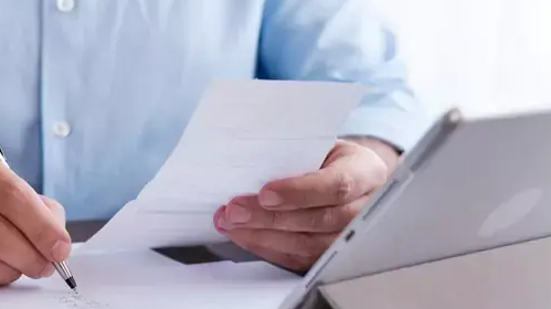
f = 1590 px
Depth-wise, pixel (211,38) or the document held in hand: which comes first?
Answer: The document held in hand
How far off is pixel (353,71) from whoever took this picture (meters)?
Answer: 1.26m
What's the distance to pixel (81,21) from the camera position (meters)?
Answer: 1.23m
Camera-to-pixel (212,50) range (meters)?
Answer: 1.26m
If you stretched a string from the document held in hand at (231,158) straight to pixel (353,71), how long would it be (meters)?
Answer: 0.35m
